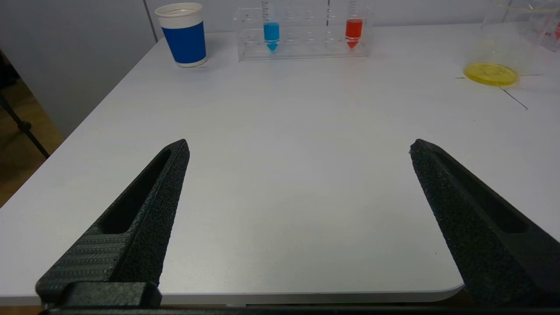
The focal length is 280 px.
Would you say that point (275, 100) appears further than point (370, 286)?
Yes

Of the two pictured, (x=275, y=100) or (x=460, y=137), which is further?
(x=275, y=100)

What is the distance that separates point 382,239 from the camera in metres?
0.237

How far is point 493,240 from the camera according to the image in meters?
0.072

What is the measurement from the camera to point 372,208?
0.863 feet

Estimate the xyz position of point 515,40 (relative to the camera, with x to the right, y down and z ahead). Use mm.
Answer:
(340, -164, 399)

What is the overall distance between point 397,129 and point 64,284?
1.172 ft

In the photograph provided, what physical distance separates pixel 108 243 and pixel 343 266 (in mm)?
190

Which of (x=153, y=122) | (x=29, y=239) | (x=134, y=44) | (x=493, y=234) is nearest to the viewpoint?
(x=493, y=234)

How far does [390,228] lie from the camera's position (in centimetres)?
24.5

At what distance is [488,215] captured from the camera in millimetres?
81

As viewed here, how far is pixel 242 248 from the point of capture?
9.33 inches

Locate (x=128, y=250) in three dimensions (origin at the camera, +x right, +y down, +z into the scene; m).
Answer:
(-0.037, 0.024, 0.070)

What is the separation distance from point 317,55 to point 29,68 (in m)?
0.802

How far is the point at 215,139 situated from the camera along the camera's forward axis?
351 mm

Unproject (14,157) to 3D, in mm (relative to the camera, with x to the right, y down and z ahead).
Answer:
(-1629, 12, 1732)

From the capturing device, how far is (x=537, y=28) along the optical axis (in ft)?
1.256

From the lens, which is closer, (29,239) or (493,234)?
(493,234)

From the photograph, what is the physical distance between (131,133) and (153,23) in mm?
432

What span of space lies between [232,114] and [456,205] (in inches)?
13.13

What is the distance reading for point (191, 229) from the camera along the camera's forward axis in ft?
0.832

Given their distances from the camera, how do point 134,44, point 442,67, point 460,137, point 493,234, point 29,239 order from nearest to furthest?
point 493,234 → point 29,239 → point 460,137 → point 442,67 → point 134,44

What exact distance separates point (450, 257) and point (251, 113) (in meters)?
0.281
